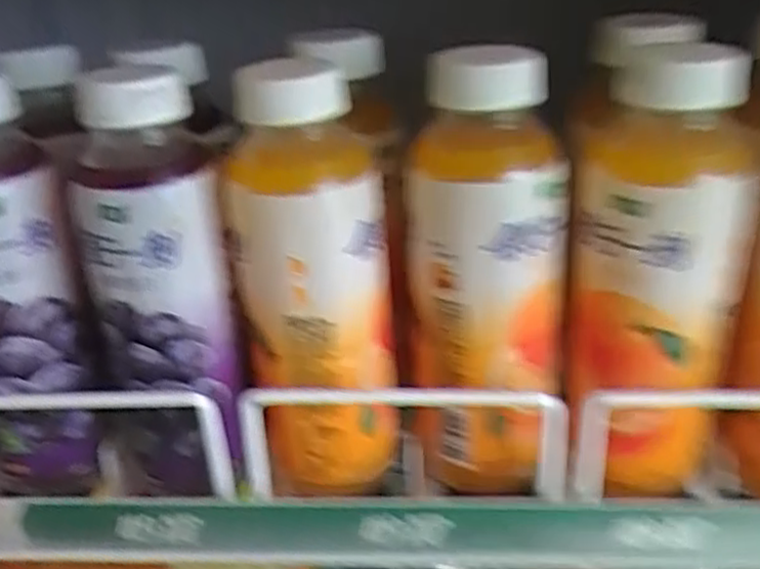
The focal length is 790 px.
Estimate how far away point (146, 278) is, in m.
0.31
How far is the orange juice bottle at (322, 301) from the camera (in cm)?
33.6
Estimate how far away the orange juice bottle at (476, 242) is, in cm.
33.2
